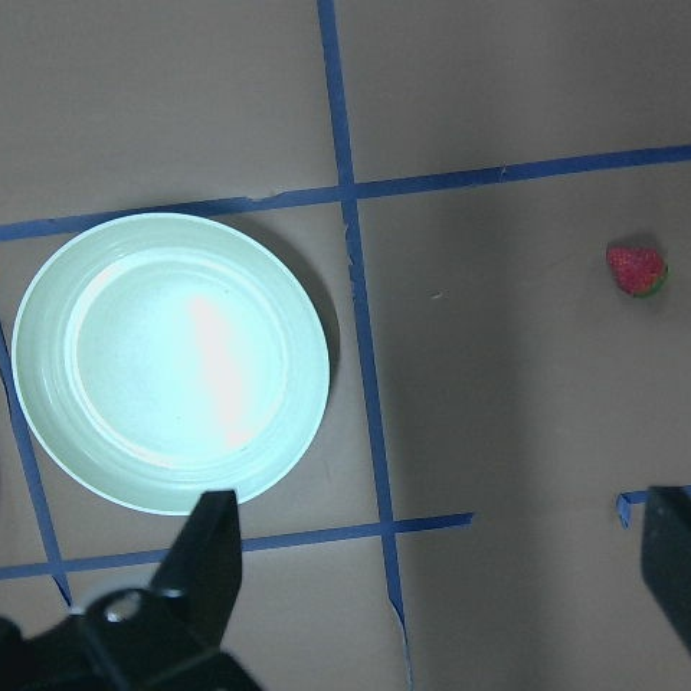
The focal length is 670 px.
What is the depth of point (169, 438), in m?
0.454
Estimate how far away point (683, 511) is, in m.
0.129
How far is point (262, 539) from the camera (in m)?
0.483
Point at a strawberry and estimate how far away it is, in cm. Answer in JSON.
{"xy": [637, 267], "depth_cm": 41.8}
